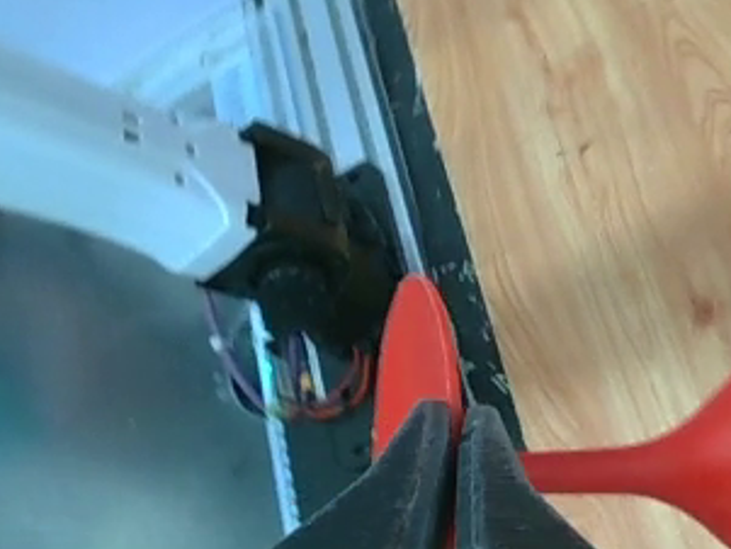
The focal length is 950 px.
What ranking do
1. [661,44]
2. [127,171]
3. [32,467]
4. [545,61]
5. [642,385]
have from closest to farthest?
[127,171] < [642,385] < [661,44] < [545,61] < [32,467]

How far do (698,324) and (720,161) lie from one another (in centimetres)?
9.6

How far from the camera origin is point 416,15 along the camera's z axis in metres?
0.678

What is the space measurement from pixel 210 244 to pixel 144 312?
0.276 m

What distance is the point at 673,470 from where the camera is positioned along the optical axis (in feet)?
0.590

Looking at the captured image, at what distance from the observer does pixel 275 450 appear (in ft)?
1.962

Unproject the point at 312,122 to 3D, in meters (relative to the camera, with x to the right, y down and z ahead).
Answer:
(-0.036, -0.108, 0.691)

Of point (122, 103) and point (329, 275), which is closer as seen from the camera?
point (122, 103)

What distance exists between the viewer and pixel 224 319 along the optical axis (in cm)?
66.1

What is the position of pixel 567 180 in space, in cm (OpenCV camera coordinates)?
(12.1, -5.6, 55.7)

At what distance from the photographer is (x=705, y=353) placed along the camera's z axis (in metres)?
0.472

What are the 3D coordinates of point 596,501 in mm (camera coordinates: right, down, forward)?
(120, 118, 477)

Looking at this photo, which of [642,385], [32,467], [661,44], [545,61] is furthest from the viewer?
[32,467]

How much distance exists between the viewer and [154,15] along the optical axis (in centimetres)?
77.9

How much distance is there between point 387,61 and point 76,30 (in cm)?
25.5

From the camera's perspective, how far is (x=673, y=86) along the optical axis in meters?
0.541

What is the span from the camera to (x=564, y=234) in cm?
54.5

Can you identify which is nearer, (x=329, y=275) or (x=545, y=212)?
(x=329, y=275)

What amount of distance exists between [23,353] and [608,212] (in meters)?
0.476

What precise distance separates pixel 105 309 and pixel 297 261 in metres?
0.306

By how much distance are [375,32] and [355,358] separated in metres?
0.273

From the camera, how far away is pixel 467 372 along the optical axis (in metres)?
0.560

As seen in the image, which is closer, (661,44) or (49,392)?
(661,44)
